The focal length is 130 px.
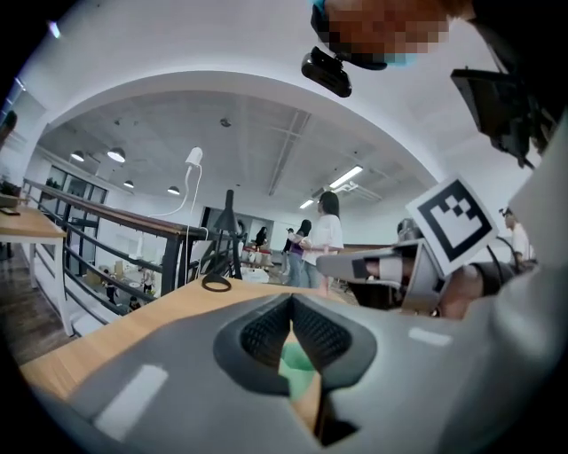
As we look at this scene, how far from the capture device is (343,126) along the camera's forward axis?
1004mm

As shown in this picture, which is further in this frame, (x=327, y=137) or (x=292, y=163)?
(x=292, y=163)

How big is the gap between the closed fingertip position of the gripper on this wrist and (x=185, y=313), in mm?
418

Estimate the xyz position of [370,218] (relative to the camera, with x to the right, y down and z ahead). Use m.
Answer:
(2.618, -0.249, 3.765)

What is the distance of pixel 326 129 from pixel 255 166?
2.668m

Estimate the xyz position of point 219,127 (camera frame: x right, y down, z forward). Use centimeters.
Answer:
(-162.1, -241.7, 260.3)

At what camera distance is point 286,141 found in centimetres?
279.1

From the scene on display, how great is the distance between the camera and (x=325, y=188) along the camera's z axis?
3.698 meters

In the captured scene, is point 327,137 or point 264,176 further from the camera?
point 264,176

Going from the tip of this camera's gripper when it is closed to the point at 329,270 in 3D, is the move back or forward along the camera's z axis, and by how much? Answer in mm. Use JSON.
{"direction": "forward", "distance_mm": 40}

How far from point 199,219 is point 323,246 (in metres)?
5.485

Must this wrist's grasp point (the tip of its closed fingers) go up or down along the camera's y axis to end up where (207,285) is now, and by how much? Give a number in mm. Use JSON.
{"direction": "down", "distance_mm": 226}

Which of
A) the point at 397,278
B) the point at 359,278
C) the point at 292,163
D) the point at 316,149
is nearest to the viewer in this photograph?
the point at 397,278

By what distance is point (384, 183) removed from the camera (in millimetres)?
3385

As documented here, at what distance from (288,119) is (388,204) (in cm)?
337.4

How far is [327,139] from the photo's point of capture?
2.584 m

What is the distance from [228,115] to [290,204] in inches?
160.73

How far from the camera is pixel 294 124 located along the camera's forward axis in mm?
2375

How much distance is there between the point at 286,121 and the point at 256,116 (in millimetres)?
632

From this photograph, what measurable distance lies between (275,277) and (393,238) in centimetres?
342.6

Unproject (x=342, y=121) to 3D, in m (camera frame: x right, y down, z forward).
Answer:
(0.492, -0.936, 0.950)

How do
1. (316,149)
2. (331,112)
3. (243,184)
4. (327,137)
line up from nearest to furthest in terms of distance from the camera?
(331,112)
(327,137)
(316,149)
(243,184)

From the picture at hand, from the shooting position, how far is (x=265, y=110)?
2153 mm

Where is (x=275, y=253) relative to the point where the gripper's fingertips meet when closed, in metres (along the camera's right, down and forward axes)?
(-0.466, 1.068, 5.410)

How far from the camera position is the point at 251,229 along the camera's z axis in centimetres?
559.7

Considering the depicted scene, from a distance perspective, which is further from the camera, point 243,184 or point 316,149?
point 243,184

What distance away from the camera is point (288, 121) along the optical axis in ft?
7.816
